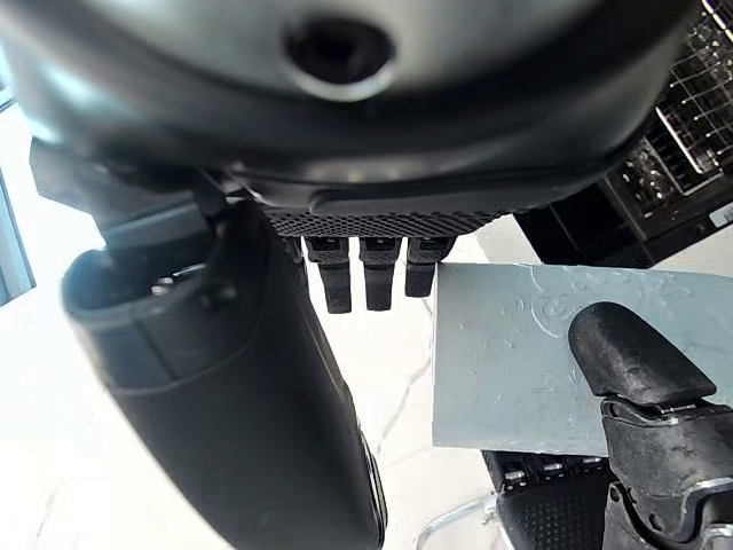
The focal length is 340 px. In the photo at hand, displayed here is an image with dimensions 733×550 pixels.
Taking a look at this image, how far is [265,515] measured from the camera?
65 millimetres

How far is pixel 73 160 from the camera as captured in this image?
4.7cm

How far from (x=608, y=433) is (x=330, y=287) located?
112 millimetres

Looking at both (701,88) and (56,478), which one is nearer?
(701,88)

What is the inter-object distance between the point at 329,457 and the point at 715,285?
0.15 metres

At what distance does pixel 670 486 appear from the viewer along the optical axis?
84 mm

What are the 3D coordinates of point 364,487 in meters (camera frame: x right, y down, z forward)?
(0.000, 0.046, 0.080)

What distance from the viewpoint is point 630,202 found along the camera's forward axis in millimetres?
362

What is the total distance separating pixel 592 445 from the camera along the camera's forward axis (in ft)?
0.41

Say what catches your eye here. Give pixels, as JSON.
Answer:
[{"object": "cup", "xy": [514, 351]}]

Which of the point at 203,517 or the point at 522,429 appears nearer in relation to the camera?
the point at 203,517

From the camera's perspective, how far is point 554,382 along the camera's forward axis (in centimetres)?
12.6

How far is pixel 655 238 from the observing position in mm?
350

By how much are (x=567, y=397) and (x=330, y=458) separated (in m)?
0.10

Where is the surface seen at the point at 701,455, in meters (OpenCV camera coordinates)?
(0.081, 0.040, 0.082)

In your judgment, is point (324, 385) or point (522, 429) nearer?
point (324, 385)

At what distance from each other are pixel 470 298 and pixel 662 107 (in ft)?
1.39

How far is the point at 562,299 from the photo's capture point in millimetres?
126
